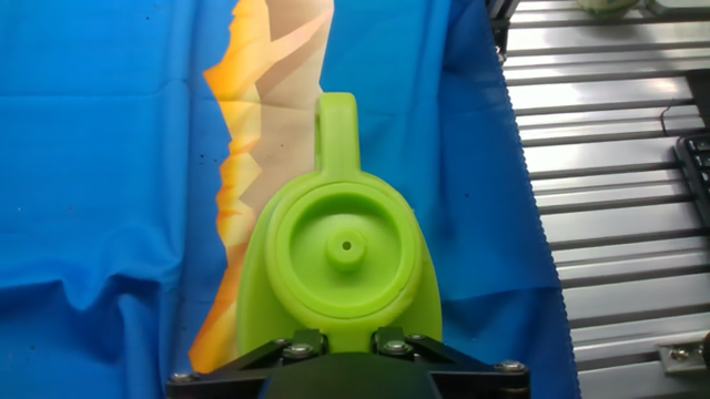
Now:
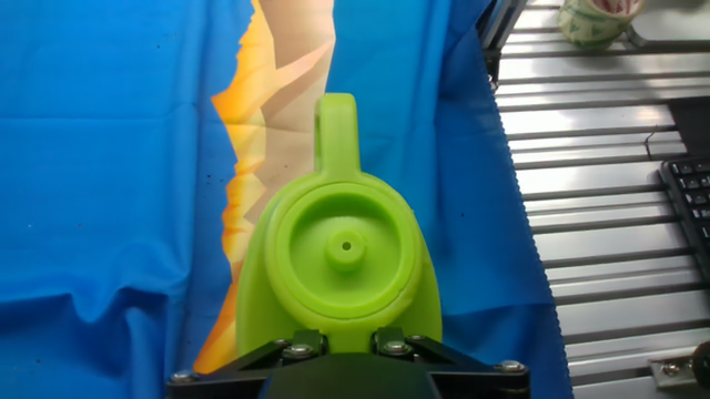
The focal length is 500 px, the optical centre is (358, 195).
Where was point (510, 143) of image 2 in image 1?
[518, 119]
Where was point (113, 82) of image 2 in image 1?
[101, 57]
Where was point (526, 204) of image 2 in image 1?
[533, 183]
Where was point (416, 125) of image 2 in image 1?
[419, 101]
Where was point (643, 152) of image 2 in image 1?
[659, 127]
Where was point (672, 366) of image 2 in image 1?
[681, 351]
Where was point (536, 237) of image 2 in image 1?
[543, 218]
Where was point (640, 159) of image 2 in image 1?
[655, 134]
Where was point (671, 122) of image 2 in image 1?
[689, 95]
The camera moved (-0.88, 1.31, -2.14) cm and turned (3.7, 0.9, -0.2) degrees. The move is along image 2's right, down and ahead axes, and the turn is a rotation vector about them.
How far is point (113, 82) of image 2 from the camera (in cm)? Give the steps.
In image 1: (101, 57)
Lens distortion: small
Corrected for the turn = (101, 57) rotated by (-3.7, -0.9, 0.2) degrees = (96, 89)
Shift in x = 96 - 113 = -17 px
Pixels from centre = 96 - 358 = -262 px
Depth = (focal length * move right - pixels from centre * move ahead) / shift = (500 * (-0.88) - (-262) * (-2.14)) / (-17) = (-440 - 560.68) / (-17) = -1000.68 / (-17) = 58.9 cm
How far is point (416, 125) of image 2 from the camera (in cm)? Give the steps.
In image 1: (419, 101)
Lens distortion: small
Corrected for the turn = (419, 101) rotated by (-3.7, -0.9, 0.2) degrees = (411, 134)
Shift in y = 134 - 125 = 9 px, too small to triangulate
Estimated depth: about 57.4 cm
